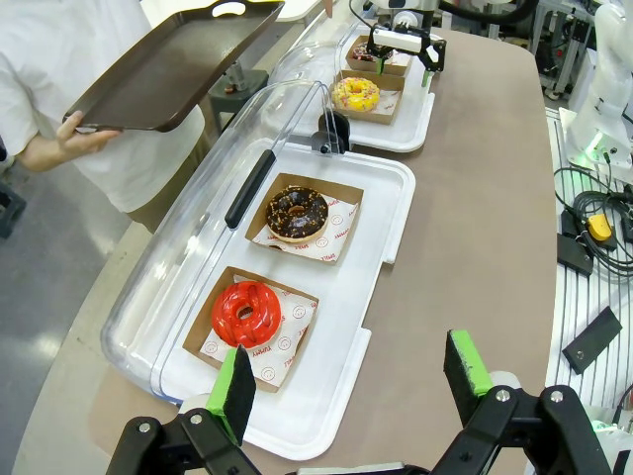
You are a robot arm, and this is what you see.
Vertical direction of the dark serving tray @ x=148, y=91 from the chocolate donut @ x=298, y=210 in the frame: up
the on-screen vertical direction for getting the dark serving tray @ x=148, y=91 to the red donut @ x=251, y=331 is down
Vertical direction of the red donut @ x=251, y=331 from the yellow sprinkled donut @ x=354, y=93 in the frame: down
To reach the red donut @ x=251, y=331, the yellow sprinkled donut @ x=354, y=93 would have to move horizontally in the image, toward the left.
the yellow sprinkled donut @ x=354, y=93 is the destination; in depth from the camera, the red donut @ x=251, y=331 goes farther
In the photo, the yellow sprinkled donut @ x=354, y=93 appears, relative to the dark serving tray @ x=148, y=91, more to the right.
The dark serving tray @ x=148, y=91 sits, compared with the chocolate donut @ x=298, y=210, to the left in the photo.
